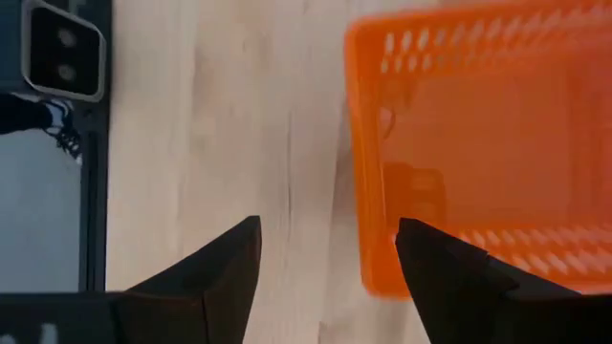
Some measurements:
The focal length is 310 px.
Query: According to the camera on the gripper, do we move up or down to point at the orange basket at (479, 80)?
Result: Up
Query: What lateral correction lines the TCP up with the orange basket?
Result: Right 8.4 centimeters
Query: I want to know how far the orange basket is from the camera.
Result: 16.5 centimeters
